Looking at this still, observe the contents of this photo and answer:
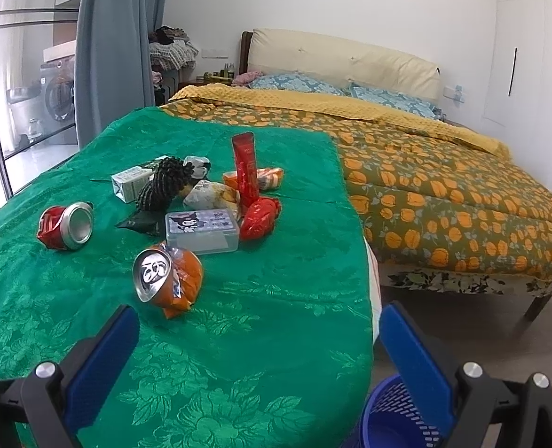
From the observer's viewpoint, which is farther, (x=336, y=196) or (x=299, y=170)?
(x=299, y=170)

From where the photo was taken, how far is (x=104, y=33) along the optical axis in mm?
1312

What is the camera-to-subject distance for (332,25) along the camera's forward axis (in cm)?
202.4

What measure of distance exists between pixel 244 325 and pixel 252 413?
0.303 feet

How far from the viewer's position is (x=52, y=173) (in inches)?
19.24

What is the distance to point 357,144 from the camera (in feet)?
2.85

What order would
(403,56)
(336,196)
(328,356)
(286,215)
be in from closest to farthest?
(328,356)
(286,215)
(336,196)
(403,56)

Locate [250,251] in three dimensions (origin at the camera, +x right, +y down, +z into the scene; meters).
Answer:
(-0.032, 0.034, 0.369)

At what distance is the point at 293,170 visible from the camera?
2.038 feet

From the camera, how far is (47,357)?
184 millimetres

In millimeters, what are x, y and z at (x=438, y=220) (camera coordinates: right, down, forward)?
(393, -10, 623)

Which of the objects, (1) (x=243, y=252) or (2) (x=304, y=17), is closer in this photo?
(1) (x=243, y=252)

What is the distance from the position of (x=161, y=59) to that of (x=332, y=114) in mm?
1628

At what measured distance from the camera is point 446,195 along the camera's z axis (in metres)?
0.66

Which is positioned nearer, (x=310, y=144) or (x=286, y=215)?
(x=286, y=215)

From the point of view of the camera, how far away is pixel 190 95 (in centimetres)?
118.0

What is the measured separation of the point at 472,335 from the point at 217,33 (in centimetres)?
281.9

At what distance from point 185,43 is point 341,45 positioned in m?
1.35

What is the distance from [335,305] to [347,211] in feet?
0.73

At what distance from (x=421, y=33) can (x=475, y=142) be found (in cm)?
146.6

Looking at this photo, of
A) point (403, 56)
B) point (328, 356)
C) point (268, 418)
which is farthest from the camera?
point (403, 56)

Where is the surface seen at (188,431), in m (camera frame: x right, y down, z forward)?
(-0.063, 0.154, 0.167)

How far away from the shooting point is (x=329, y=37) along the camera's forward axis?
2006 mm
